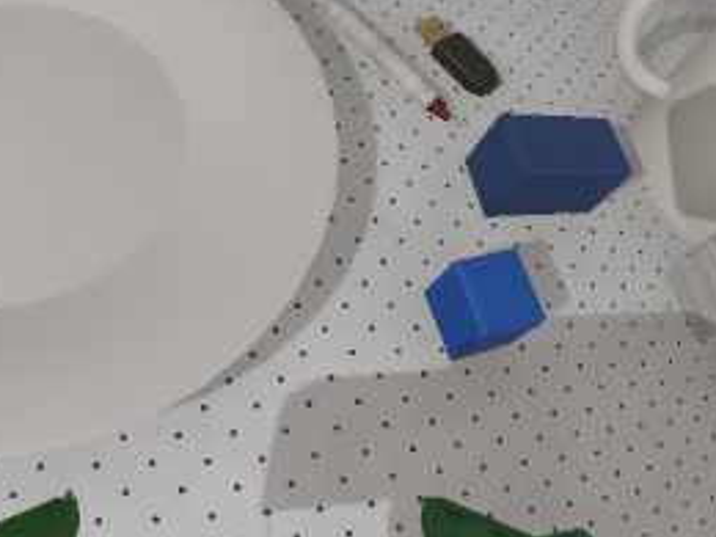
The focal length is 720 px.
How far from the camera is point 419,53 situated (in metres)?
0.276

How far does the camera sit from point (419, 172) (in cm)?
24.9

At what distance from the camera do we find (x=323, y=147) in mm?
217

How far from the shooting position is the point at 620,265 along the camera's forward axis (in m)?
0.263

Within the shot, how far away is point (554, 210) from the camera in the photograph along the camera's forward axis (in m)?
0.258

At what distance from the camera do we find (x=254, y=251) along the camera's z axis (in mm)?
198

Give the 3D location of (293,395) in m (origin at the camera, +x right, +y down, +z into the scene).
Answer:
(-0.018, 0.035, 0.199)

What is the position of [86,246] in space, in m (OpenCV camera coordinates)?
(-0.076, -0.007, 0.193)

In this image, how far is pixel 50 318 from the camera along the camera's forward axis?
17.8cm

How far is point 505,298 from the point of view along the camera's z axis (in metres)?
0.207

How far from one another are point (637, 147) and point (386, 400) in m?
0.166
